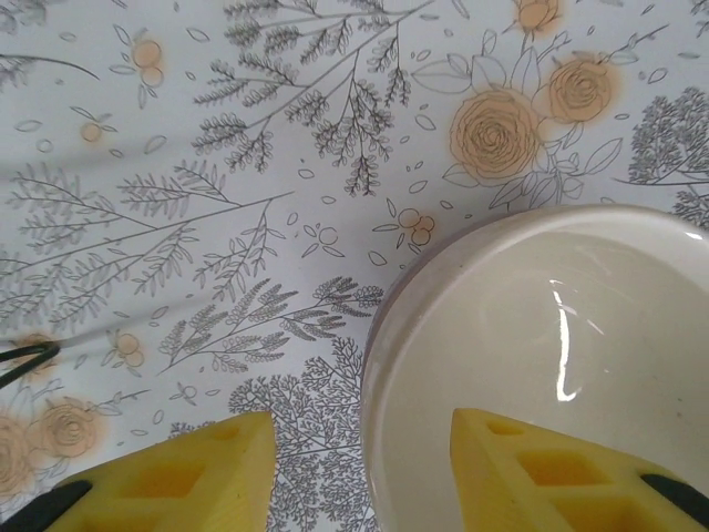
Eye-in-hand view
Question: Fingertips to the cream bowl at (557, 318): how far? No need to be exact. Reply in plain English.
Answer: The gap is 0.10 m.

